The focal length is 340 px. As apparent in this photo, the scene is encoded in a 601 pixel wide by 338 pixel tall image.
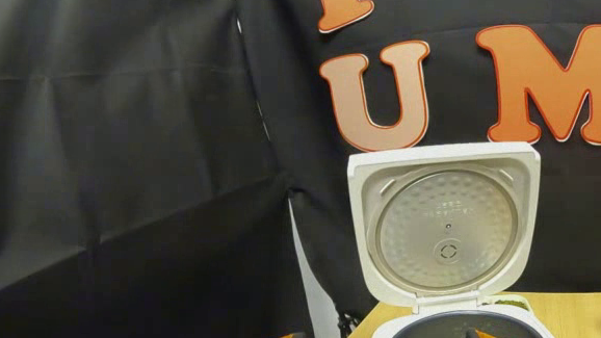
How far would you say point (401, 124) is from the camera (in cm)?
84.1

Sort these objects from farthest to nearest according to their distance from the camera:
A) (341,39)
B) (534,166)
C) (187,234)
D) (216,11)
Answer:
1. (216,11)
2. (341,39)
3. (187,234)
4. (534,166)

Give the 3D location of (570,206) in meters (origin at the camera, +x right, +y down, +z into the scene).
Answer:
(0.586, 0.078, 0.549)

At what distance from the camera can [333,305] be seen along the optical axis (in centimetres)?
124.6

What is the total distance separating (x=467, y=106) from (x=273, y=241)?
0.76 m

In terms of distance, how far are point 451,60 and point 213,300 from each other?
919 millimetres

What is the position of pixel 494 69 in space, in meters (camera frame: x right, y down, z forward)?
(0.418, -0.273, 0.629)

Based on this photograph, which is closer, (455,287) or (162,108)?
(455,287)

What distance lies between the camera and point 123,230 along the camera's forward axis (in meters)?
0.62

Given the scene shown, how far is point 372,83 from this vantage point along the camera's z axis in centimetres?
87.6

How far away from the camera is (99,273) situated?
0.55 metres

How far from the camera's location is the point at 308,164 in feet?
3.70

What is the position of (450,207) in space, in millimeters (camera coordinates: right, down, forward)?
(189, 53, 385)

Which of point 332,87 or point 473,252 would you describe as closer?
point 473,252

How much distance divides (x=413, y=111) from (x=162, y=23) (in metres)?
0.77

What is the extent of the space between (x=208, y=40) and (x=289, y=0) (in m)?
0.31

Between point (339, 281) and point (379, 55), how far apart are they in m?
0.91

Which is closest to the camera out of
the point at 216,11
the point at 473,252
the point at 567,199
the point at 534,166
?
the point at 534,166

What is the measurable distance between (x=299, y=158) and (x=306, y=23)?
0.52m

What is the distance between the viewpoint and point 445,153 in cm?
35.7

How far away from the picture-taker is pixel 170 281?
0.70 metres

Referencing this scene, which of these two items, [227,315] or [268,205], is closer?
[227,315]

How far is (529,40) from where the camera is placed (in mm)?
550
